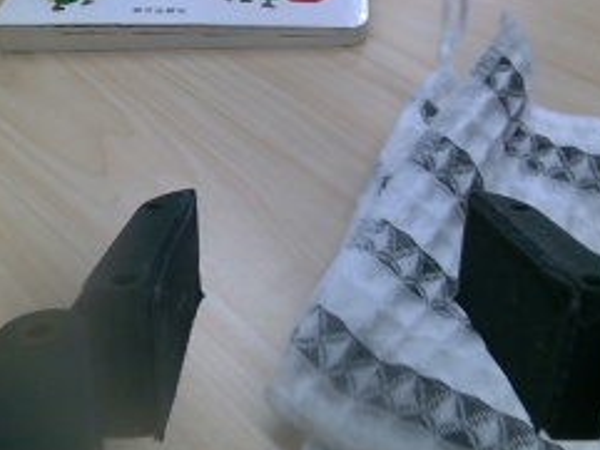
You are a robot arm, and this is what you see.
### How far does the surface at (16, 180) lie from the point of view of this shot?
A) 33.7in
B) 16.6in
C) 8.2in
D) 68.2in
C)

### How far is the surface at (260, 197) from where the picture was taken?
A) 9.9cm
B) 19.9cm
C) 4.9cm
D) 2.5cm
B)

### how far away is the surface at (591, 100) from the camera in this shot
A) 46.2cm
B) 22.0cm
B)

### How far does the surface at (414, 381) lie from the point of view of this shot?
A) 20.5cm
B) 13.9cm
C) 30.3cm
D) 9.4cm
B)

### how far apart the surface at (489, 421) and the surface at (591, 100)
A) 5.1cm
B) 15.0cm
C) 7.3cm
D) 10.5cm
B)

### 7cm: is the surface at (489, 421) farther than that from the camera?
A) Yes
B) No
A)

